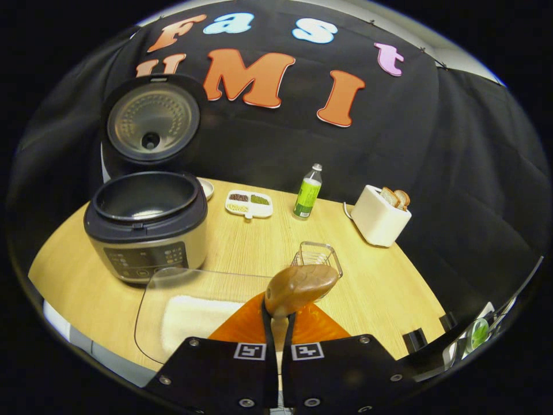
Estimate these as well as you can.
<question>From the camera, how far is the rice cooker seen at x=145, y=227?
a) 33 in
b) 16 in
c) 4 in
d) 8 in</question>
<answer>d)</answer>
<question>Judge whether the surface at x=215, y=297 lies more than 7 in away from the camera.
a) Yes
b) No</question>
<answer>a)</answer>
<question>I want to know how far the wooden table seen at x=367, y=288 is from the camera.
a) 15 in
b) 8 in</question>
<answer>a)</answer>
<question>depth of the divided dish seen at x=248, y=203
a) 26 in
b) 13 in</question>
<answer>a)</answer>
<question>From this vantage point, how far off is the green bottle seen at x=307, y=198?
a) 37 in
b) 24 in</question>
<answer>b)</answer>
